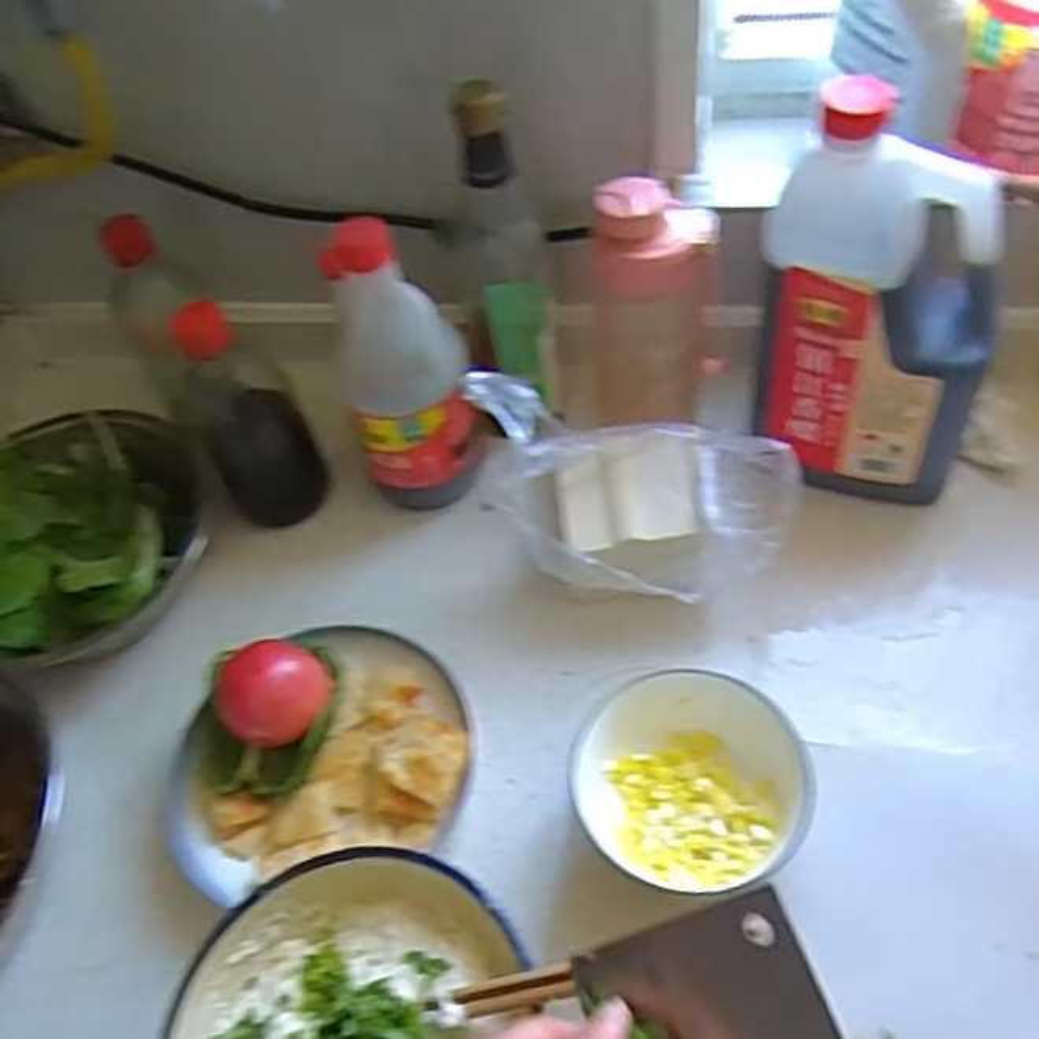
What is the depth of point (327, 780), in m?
0.520
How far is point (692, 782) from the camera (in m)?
0.487
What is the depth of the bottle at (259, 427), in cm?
65.0
